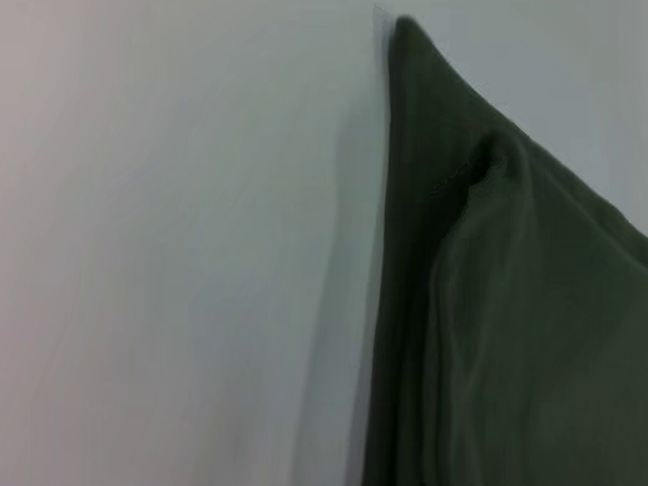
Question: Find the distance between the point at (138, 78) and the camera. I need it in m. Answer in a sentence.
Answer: The camera sees the point at (138, 78) at a depth of 0.206 meters.

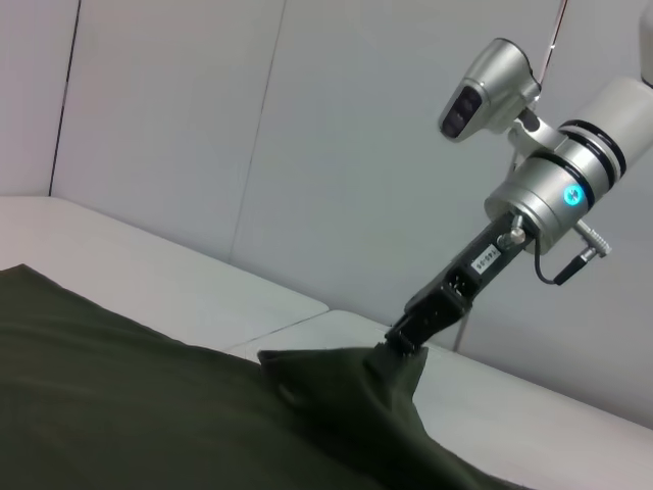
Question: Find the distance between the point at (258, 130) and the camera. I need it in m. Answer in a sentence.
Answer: The camera sees the point at (258, 130) at a depth of 0.937 meters.

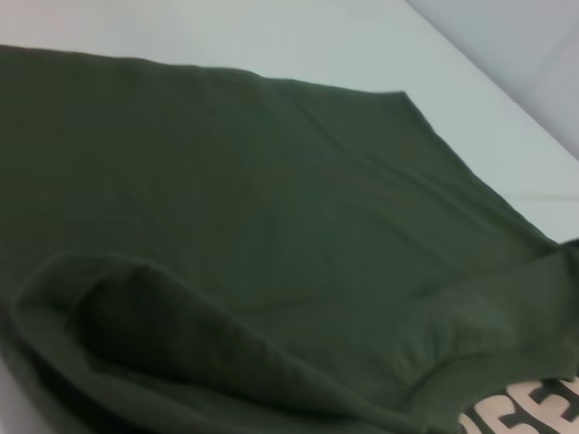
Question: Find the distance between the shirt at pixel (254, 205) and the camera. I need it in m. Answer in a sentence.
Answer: The camera sees the shirt at pixel (254, 205) at a depth of 0.431 meters.

